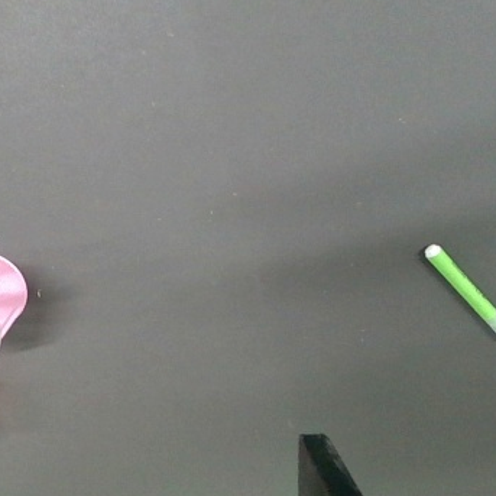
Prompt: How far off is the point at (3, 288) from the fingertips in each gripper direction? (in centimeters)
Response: Head 14.9 cm to the left, 0.4 cm up and 36.5 cm forward.

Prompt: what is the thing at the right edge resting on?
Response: the green stick is lying on a flat grey surface.

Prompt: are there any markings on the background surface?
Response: yes, it has tiny pale specks scattered across it.

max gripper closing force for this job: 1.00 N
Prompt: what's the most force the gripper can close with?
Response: 1.00 N

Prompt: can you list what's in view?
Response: a pink rounded object, a green stick with a white end, and a black gripper tip

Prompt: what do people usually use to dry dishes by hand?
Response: a tea towel

